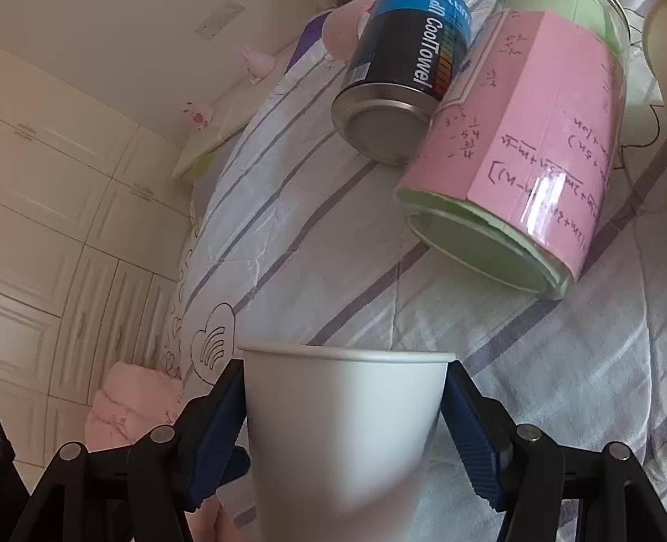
Which would the camera see as farther away: the point at <361, 23> or the point at <614, 433>? Answer: the point at <361, 23>
Which would the camera see as farther away: the point at <615, 435> or the point at <187, 130>? Answer: the point at <187, 130>
Which would the camera see as farther away: the white paper cup at <344, 466> or the point at <90, 233>? Answer: the point at <90, 233>
Which would the camera see as farther away: the point at <95, 55> or the point at <101, 431>? Answer: the point at <95, 55>
